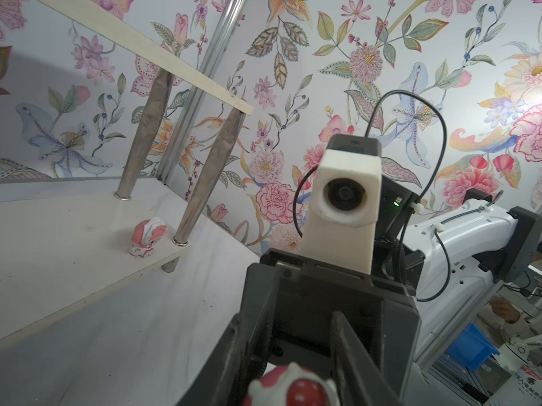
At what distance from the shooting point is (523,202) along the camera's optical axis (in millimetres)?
552

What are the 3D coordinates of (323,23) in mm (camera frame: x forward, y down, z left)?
(659, -503, -159)

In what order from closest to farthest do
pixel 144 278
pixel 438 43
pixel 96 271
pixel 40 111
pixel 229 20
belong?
pixel 96 271
pixel 144 278
pixel 40 111
pixel 438 43
pixel 229 20

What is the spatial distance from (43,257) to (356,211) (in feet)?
1.286

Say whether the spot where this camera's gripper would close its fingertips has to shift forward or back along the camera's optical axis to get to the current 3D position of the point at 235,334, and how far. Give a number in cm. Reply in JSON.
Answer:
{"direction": "back", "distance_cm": 2.4}

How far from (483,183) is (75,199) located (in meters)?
0.937

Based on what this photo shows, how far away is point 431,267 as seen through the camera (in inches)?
10.82

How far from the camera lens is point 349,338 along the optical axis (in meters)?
0.072

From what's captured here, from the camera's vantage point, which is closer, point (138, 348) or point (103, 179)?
point (138, 348)

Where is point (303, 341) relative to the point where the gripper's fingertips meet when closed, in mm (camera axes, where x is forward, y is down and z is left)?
(53, 35, -14)

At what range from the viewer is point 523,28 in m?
0.512

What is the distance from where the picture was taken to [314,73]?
2.237 feet

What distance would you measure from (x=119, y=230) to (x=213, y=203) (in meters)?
0.426

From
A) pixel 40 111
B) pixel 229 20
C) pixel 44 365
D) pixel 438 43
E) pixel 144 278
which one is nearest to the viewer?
pixel 44 365

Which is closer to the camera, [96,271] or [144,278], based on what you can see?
[96,271]

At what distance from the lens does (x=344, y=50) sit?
2.129 feet

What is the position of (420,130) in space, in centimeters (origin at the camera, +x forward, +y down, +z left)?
(61.3, -19.3, -42.7)

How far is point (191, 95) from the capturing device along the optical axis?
788 mm

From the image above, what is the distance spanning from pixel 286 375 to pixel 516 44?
877 millimetres

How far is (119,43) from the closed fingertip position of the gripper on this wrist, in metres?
0.216

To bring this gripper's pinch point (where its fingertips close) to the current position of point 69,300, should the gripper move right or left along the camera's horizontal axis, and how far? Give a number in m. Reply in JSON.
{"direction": "left", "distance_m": 0.240}

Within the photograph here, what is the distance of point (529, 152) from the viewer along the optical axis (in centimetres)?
53.6

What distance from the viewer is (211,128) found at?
811 mm

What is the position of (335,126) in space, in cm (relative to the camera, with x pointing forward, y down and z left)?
(68.0, -21.9, -20.1)

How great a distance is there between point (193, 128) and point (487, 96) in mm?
892

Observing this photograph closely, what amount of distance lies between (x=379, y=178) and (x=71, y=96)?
69.3cm

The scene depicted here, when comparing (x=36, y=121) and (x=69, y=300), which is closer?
(x=69, y=300)
